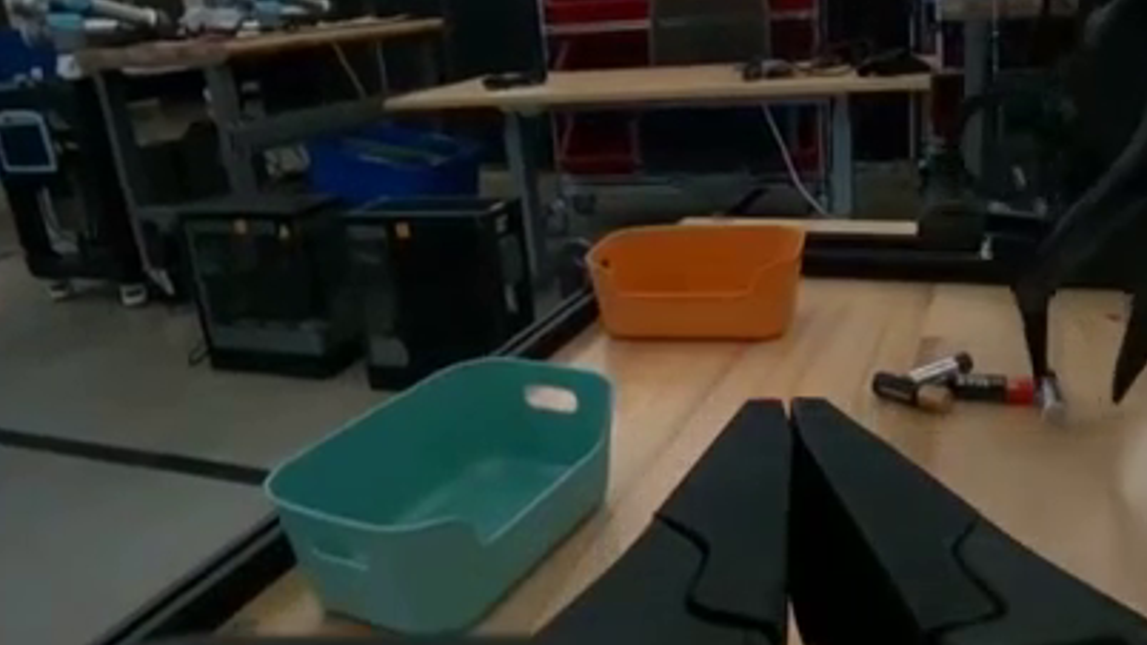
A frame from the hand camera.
Which direction, right or left, would a robot push the battery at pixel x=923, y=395 to get it to the teal bin at pixel x=440, y=495?
left
Is the teal bin at pixel x=440, y=495 too wide to fit in the gripper, which opens to 21cm? Reply YES or NO.
NO
